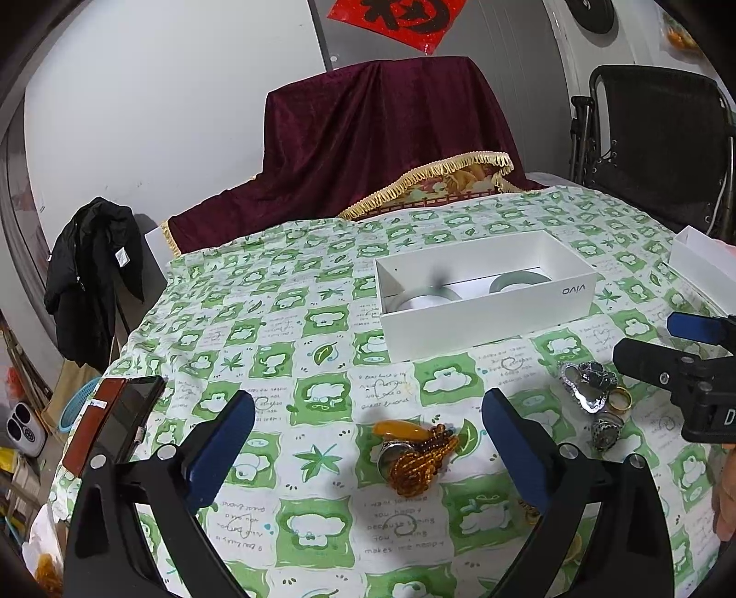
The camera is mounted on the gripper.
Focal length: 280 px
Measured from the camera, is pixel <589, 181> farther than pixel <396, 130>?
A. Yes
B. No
A

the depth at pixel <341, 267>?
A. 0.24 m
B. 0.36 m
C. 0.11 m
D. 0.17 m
B

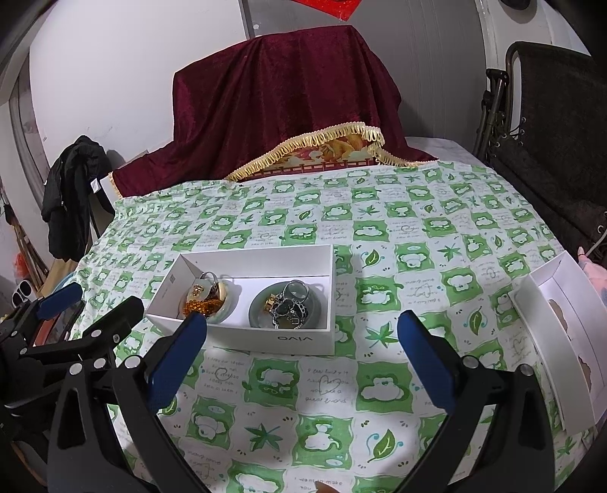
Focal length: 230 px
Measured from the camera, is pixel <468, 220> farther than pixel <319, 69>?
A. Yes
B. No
B

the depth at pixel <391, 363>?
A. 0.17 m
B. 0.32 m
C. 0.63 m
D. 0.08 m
A

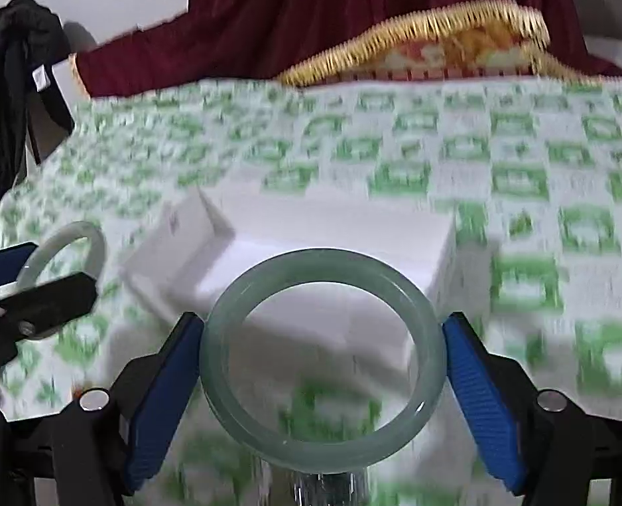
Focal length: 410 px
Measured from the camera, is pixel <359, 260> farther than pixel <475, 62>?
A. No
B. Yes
A

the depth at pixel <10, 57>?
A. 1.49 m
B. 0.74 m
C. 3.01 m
B

